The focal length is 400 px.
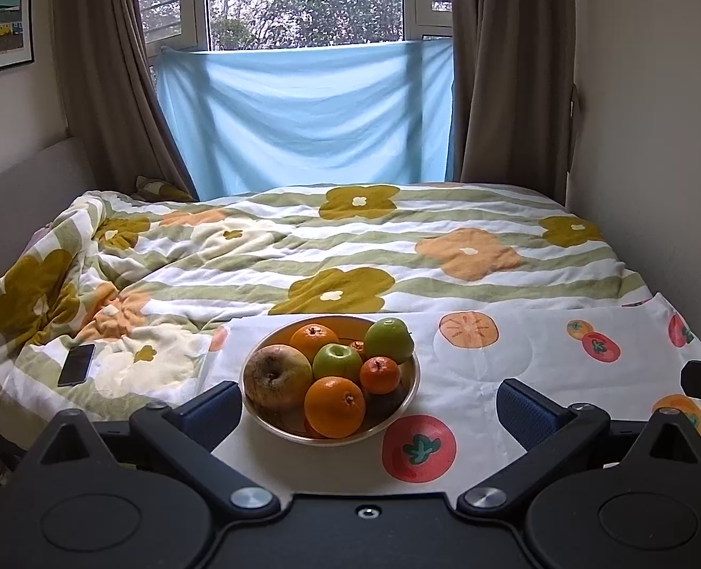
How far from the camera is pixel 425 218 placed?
123.5 centimetres

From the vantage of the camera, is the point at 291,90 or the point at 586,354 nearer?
the point at 586,354

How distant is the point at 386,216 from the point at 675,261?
93.7 cm

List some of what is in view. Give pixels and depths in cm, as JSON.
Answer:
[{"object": "dark phone", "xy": [77, 364], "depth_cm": 74.2}, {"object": "metal bowl", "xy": [409, 386], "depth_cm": 41.0}, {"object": "flowered duvet", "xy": [322, 255], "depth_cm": 109.4}, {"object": "small tangerine", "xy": [379, 375], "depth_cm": 37.2}, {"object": "white fruit-print cloth", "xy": [509, 356], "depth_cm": 47.5}, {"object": "brownish apple", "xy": [277, 376], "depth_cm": 38.8}]

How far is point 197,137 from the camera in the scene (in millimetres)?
1627

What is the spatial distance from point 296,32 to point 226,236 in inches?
37.85

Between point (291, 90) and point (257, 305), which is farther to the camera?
point (291, 90)

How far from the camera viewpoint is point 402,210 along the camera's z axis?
1.285 m

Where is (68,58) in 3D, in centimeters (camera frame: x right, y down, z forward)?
(-125.8, -100.1, 120.5)

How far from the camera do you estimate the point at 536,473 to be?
66mm

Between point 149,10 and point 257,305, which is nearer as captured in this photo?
point 257,305

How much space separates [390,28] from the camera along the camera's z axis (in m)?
1.435

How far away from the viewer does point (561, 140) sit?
1.407 m

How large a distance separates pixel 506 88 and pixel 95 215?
60.64 inches

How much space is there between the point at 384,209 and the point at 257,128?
755mm

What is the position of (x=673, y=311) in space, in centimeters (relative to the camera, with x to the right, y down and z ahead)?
(51.1, 4.0, 47.7)

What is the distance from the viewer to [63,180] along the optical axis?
4.109 ft

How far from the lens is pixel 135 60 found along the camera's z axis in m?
1.291
